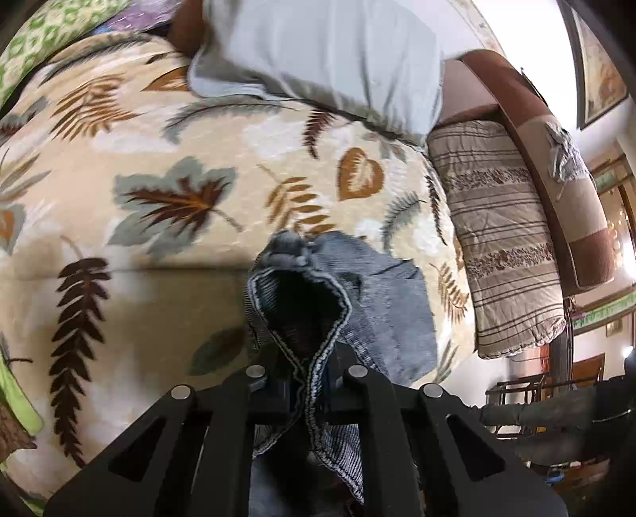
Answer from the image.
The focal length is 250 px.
1. At which pixel can you see the grey-blue corduroy pants, and how far away, in centimetres?
column 381, row 310, 30 cm
2. Find the leaf-patterned blanket and give the pixel.
column 167, row 207
3. Is the grey pillow seen at column 326, row 59 at less than 10 cm from the camera? Yes or no?
no
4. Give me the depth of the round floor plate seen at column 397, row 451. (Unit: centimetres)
no round floor plate visible
